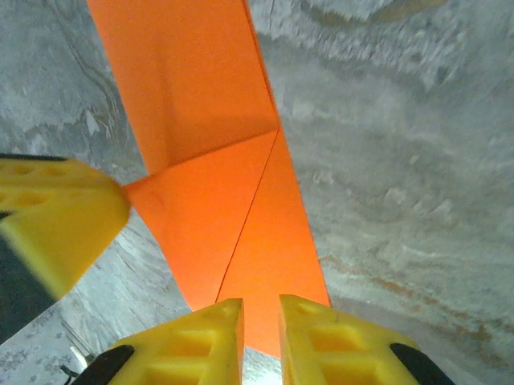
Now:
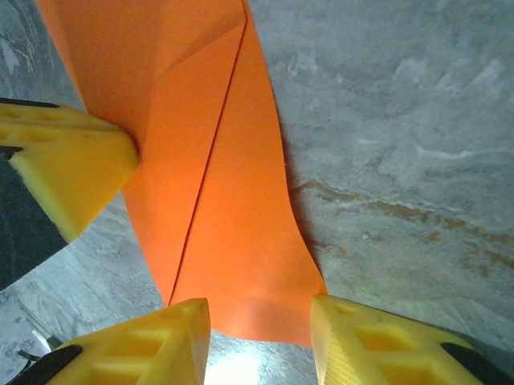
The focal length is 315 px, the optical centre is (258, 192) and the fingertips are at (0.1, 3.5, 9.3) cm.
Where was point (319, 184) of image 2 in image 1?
[334, 259]
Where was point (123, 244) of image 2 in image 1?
[172, 281]
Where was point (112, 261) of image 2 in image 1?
[159, 293]
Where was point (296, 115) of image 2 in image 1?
[318, 209]
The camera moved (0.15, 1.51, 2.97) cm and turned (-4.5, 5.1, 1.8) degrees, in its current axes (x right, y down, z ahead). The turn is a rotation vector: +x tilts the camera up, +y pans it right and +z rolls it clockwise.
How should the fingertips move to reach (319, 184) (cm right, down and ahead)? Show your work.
In image 1: (334, 259)
Lens distortion: small
Corrected for the turn = (334, 259) rotated by (4.5, -5.1, -1.8) degrees = (306, 231)
Disparity in y = 231 - 184 = 47 px
Pixels from centre = 231 - 192 = 39 px
Depth = (focal length * move down - pixels from centre * move ahead) / disparity = (315 * 1.51 - 39 * 2.97) / 47 = (475.65 - 115.83) / 47 = 359.82 / 47 = 7.7 cm
Right of the camera = (x - centre x) * depth / focal length = (319 - 258) * 7.7 / 315 = 1.5 cm
Down from the camera = (y - centre y) * depth / focal length = (184 - 192) * 7.7 / 315 = -0.2 cm
Offset = (right, down, depth) - fingertips = (1.5, -0.2, 7.7) - (0.1, 3.5, 9.3) = (1.4, -3.7, -1.6) cm
Between the fingers? no
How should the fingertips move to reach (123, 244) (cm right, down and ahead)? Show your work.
In image 1: (172, 281)
Lens distortion: small
Corrected for the turn = (172, 281) rotated by (4.5, -5.1, -1.8) degrees = (146, 260)
Disparity in x = 146 - 123 = 23 px
Pixels from centre = 146 - 258 = -112 px
Depth = (focal length * move right - pixels from centre * move ahead) / disparity = (315 * 0.15 - (-112) * 2.97) / 23 = (47.25 - (-332.64)) / 23 = 379.89 / 23 = 16.5 cm
Right of the camera = (x - centre x) * depth / focal length = (123 - 258) * 16.5 / 315 = -7.1 cm
Down from the camera = (y - centre y) * depth / focal length = (244 - 192) * 16.5 / 315 = 2.7 cm
Offset = (right, down, depth) - fingertips = (-7.1, 2.7, 16.5) - (0.1, 3.5, 9.3) = (-7.2, -0.8, 7.2) cm
Between the fingers? no
